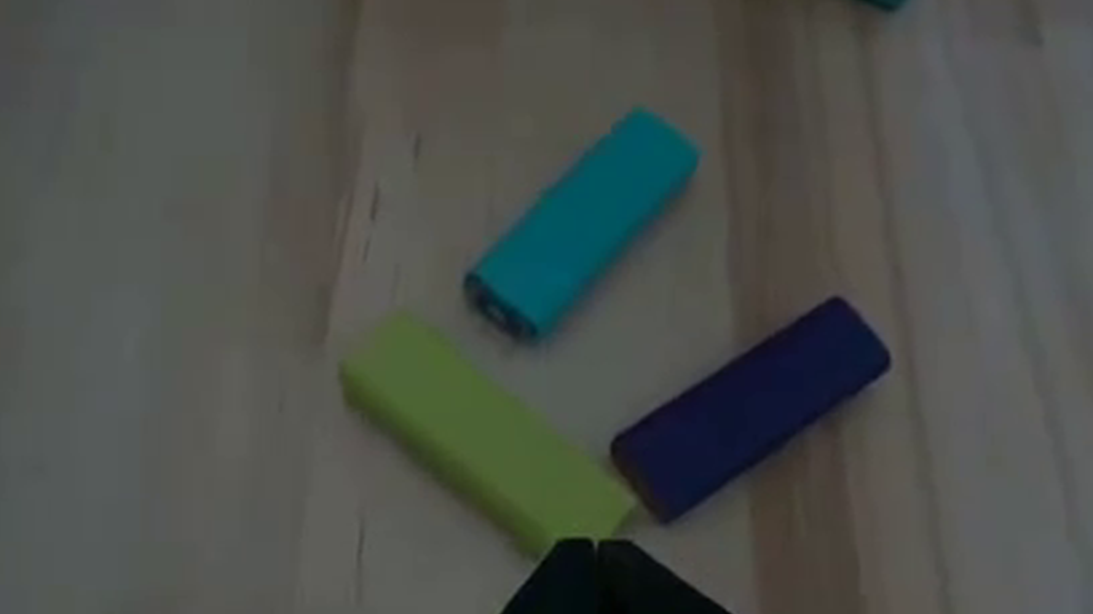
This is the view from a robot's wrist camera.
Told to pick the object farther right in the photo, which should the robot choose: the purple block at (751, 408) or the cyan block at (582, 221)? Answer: the purple block
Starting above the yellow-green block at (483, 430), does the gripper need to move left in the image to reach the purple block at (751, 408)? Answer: no
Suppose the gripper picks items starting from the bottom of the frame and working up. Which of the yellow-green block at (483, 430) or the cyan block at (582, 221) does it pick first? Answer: the yellow-green block
